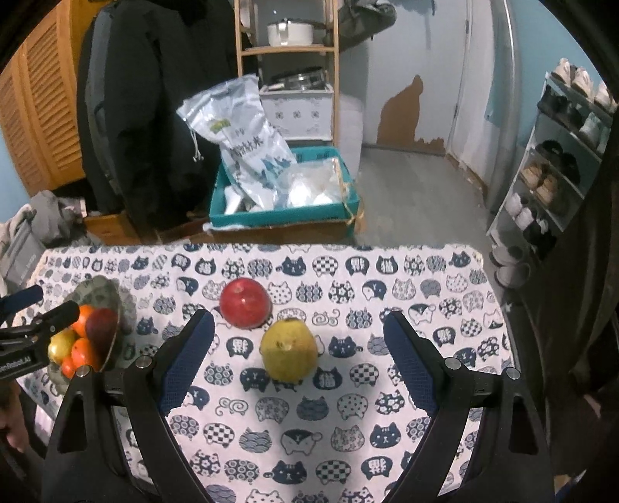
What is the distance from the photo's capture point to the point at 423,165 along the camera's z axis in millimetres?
1388

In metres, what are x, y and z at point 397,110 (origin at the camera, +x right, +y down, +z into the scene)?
(0.660, -0.935, 1.300)

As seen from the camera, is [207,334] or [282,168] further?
[282,168]

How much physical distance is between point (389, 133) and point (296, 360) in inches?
64.68

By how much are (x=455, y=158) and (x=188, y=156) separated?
5.708ft

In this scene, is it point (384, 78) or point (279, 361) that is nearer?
point (279, 361)

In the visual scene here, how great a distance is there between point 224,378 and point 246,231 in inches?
13.71

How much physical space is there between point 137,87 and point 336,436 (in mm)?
780

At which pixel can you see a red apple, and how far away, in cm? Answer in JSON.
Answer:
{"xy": [245, 303], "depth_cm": 29.7}

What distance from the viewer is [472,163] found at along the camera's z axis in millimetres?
1270

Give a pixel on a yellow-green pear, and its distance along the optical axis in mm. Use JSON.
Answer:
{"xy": [288, 350], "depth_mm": 257}

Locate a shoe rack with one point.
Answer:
(561, 155)

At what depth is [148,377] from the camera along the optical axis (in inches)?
2.40

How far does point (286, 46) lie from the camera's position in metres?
0.520

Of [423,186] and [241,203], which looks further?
[423,186]

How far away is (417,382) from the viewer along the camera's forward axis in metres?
0.071

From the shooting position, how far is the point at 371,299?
355 millimetres

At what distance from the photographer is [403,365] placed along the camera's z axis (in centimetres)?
8.4

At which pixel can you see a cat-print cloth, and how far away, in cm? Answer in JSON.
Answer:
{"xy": [348, 406], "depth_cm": 25.1}

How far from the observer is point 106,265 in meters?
0.404

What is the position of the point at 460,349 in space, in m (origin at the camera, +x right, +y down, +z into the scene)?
(0.243, 0.150, 0.276)
